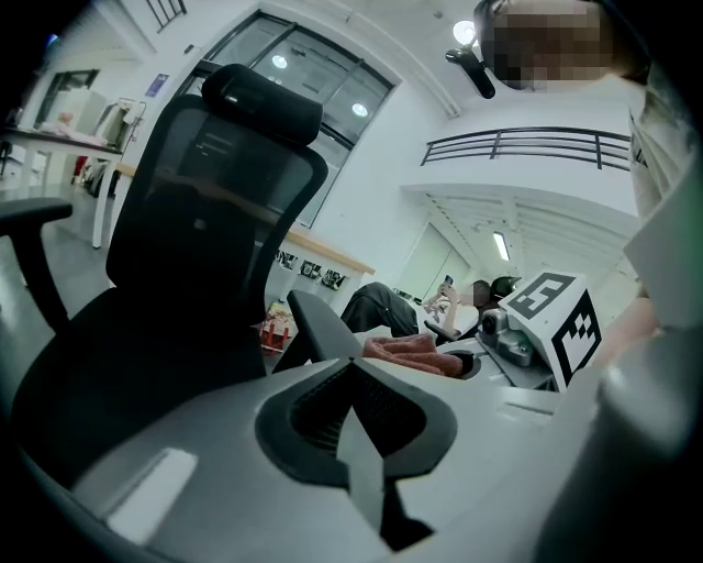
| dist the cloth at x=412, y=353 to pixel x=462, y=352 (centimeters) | 6.1 |
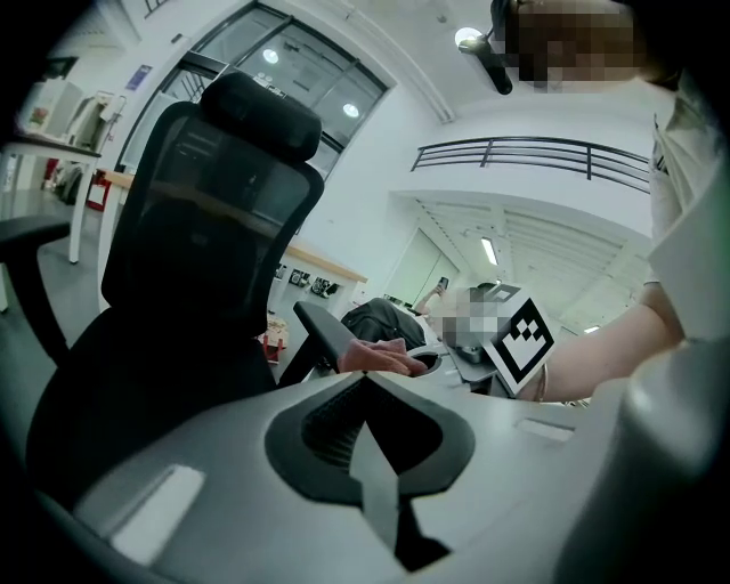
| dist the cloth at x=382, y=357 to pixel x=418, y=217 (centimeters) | 422.0 |
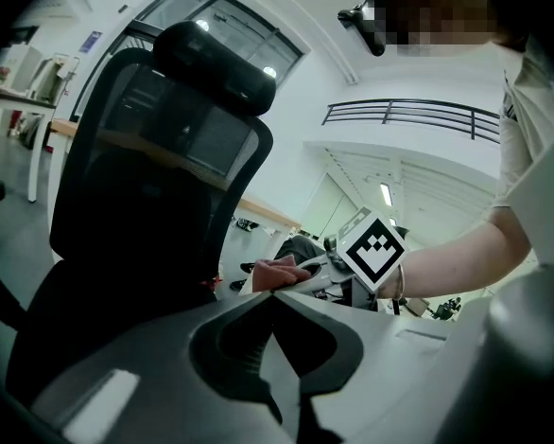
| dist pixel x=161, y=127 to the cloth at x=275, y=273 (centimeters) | 38.2 |
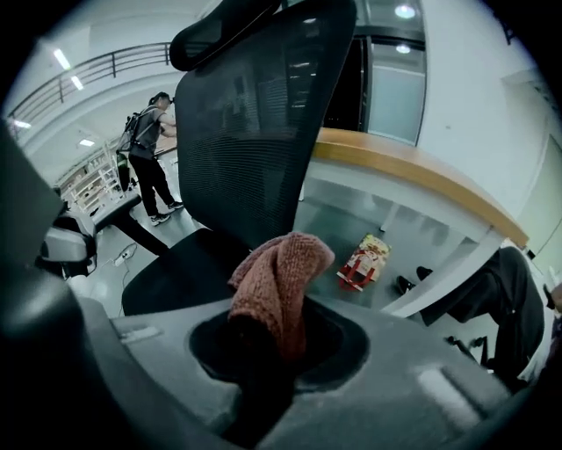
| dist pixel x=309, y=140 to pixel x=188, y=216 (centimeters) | 170.3 |
